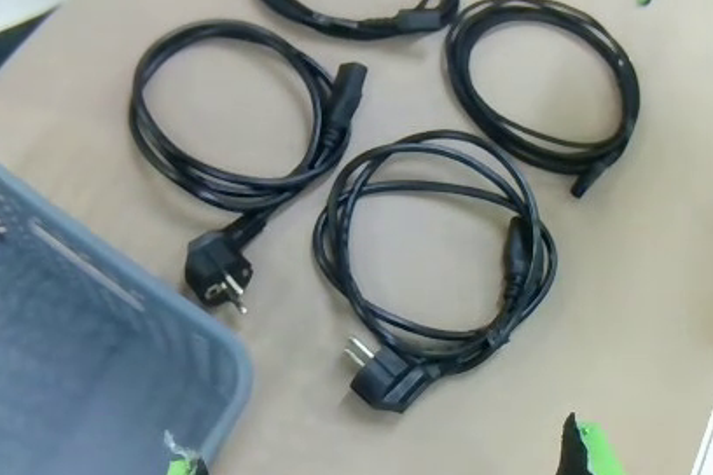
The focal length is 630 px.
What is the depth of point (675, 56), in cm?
54.0
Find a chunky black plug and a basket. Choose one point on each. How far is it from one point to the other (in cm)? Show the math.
Chunky black plug: pixel (217, 271), depth ≈ 35.6 cm
Basket: pixel (20, 369), depth ≈ 34.1 cm
Offset in the image plane ≈ 14.2 cm
Depth offset = 35.6 − 34.1 = 1.5 cm
Total distance = √(offset in the image plane² + depth offset²) = √(14.2² + 1.5²) = 14.3 cm
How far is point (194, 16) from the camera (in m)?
0.435
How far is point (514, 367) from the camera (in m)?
0.415
